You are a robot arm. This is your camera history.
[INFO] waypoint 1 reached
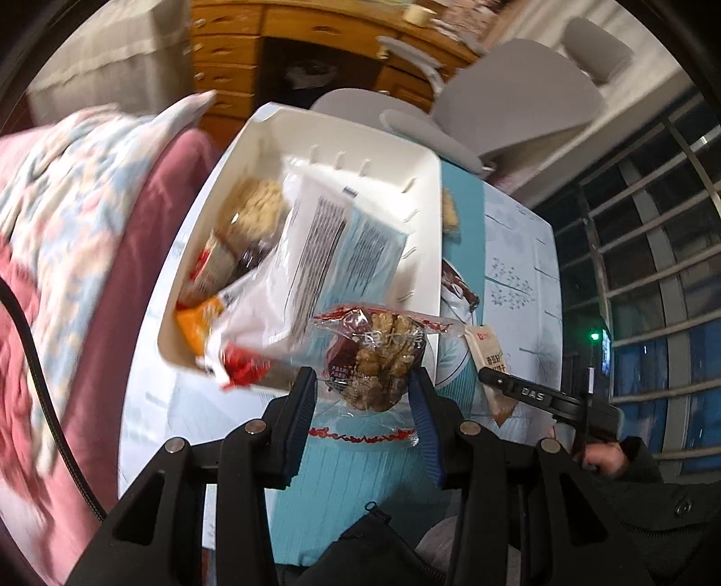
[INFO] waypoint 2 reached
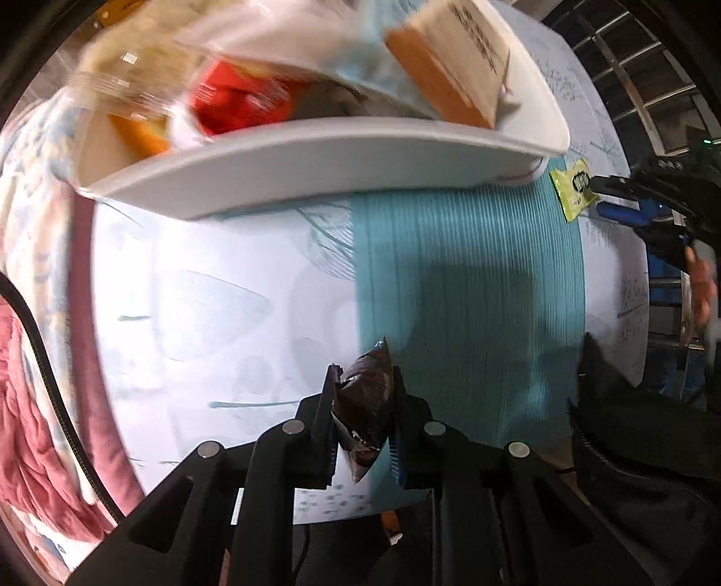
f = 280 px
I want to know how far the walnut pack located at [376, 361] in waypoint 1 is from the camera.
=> 11.1cm
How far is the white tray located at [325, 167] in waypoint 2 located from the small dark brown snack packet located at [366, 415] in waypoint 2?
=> 10.6cm
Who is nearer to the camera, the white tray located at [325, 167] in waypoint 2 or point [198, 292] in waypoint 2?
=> The white tray located at [325, 167] in waypoint 2
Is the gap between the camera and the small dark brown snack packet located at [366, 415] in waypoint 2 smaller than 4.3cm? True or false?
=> False
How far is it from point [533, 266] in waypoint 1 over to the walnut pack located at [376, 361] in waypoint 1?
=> 48.6cm
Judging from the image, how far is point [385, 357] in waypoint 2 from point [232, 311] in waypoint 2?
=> 9.4cm
